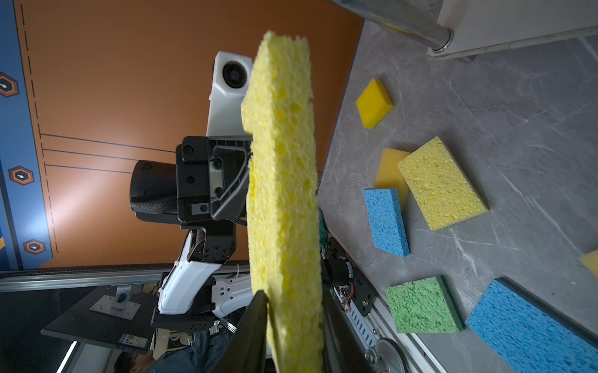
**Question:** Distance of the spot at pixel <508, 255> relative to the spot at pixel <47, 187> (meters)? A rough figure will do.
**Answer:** About 0.95 m.

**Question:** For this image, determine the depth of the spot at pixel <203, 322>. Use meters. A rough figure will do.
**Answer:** About 0.43 m.

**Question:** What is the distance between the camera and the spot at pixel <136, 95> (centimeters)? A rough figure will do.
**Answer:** About 53 cm.

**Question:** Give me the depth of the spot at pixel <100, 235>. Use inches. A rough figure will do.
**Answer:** About 24 in.

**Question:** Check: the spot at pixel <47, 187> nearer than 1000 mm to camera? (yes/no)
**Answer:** Yes.

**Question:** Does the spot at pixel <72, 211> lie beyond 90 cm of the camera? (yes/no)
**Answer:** No.

